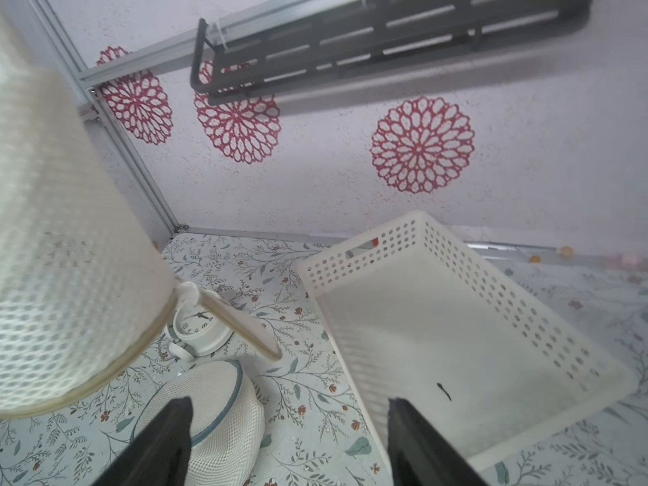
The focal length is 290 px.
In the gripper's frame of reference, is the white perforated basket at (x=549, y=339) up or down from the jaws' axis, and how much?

0.155 metres down

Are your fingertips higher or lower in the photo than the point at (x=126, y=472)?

higher

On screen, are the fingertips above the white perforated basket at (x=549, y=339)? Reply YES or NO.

NO

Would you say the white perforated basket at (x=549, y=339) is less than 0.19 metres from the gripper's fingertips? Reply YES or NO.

NO

